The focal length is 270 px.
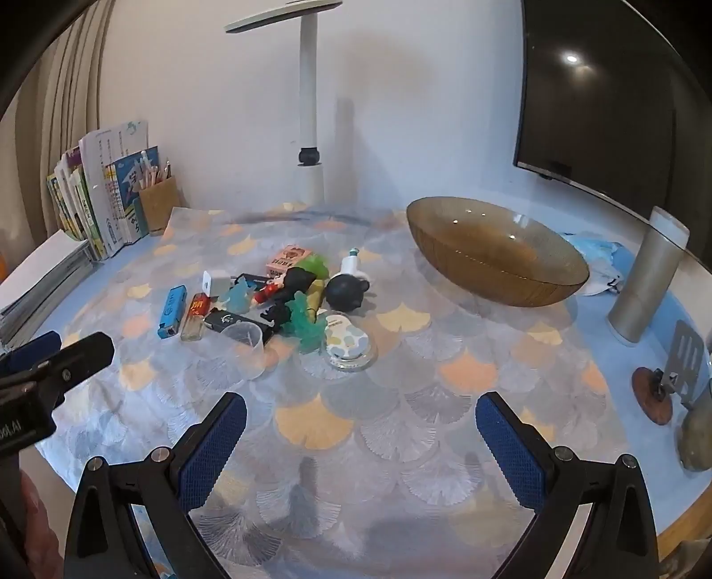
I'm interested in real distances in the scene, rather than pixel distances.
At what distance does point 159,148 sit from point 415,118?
0.591 metres

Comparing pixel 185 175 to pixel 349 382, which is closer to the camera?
pixel 349 382

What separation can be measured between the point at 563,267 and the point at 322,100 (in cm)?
49.3

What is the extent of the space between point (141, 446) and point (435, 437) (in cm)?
23.4

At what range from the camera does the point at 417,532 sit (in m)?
0.125

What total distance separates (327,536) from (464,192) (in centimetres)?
55.0

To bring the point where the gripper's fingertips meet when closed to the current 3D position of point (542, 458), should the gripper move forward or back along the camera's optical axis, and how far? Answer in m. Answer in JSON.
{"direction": "back", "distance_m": 0.072}

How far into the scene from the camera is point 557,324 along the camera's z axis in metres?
0.278

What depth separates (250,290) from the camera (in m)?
0.295

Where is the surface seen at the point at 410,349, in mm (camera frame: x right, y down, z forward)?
(48, 32, 249)

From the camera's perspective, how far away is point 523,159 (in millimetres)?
319

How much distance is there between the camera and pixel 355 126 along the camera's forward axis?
0.415 meters

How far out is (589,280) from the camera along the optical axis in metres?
0.354

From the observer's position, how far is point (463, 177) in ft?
1.465

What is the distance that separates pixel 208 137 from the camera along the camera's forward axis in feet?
1.433

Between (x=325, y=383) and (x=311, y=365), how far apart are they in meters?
0.022

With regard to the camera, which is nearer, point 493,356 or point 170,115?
point 493,356

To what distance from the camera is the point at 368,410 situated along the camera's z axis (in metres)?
0.199

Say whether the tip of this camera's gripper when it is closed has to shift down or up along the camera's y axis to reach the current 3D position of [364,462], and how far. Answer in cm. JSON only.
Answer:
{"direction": "down", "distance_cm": 6.3}

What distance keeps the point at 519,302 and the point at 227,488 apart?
0.310m

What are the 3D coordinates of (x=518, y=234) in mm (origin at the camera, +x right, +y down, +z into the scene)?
(272, -135, 396)

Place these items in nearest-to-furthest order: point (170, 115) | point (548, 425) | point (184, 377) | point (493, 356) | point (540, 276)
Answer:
point (548, 425) → point (184, 377) → point (493, 356) → point (540, 276) → point (170, 115)

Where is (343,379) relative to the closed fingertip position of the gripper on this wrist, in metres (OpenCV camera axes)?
(-0.013, 0.017, 0.093)

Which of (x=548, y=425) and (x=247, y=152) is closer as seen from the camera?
(x=548, y=425)

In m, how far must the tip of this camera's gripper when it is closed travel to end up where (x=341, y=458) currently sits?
0.073

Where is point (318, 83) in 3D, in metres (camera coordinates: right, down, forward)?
(-0.071, -0.418, 0.365)

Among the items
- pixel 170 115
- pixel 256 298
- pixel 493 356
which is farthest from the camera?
pixel 170 115
